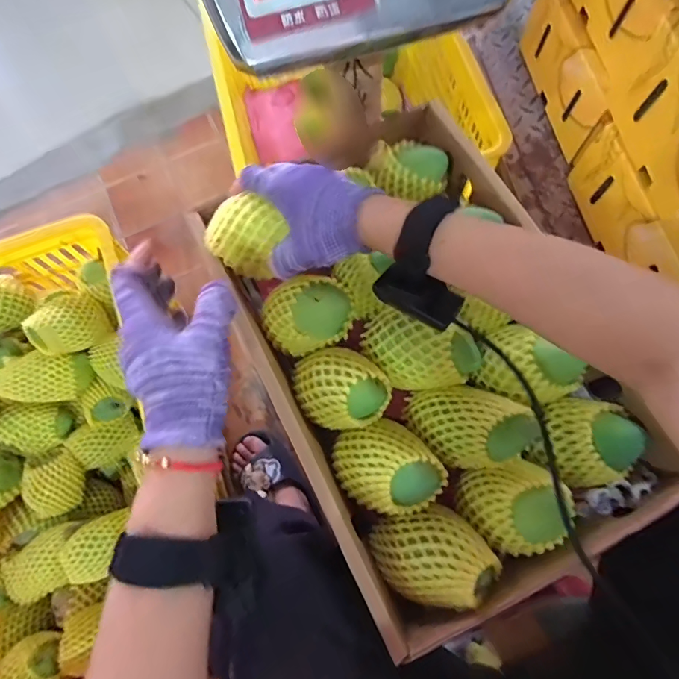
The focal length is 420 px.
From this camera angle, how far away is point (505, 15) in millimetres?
820

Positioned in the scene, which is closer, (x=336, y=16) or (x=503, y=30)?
(x=336, y=16)

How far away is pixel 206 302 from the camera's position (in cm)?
26.2

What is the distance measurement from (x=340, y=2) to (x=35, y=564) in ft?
2.472

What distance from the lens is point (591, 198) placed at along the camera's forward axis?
646mm

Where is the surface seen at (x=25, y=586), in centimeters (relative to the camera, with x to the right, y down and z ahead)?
(-43.6, 34.4, 58.9)

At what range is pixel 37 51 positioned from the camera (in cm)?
182.9

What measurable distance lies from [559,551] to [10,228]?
118.4cm

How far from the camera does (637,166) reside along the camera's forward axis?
0.555m

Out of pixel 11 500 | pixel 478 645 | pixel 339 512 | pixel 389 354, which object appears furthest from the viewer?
pixel 11 500

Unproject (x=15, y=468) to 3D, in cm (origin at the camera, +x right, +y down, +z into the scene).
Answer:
(-46.8, 18.7, 61.2)

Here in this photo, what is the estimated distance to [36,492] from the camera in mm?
626

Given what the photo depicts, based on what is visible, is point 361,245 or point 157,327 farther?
point 361,245

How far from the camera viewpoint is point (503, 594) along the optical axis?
31.0 centimetres

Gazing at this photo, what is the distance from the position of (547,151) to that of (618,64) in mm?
164

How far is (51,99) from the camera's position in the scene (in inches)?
77.10

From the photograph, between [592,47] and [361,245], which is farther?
[592,47]

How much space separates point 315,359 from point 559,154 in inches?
23.98

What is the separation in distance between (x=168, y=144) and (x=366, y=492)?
3.229 ft

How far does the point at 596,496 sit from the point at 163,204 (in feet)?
3.216

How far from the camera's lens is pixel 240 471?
73.1 centimetres

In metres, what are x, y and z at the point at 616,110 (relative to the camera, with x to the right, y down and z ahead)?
(0.374, -0.308, 0.571)

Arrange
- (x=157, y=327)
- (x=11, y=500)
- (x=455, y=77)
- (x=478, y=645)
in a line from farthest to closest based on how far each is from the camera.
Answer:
(x=455, y=77) → (x=11, y=500) → (x=478, y=645) → (x=157, y=327)
